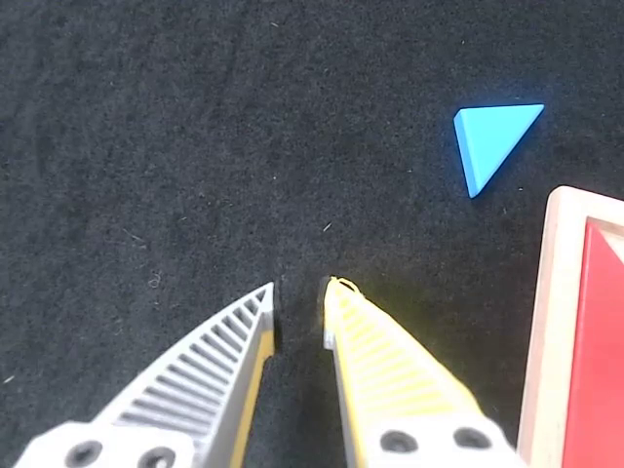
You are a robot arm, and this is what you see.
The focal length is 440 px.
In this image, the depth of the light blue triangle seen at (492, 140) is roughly 16.3 cm.
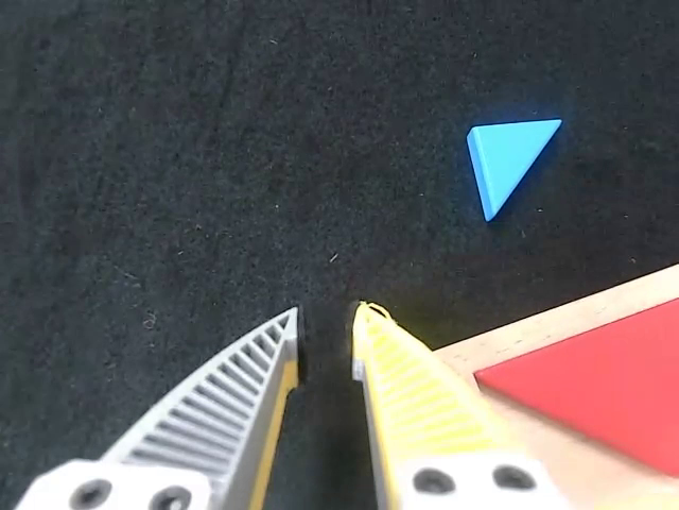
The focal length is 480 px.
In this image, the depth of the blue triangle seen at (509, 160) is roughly 16.6 cm.
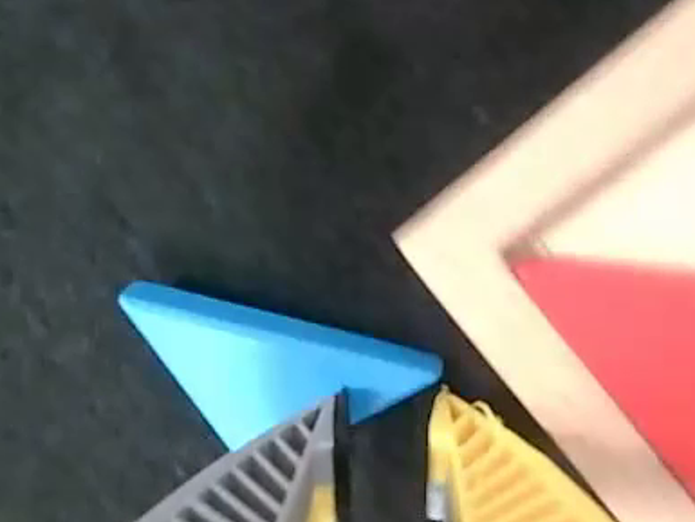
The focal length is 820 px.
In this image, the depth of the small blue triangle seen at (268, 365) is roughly 11.5 cm.
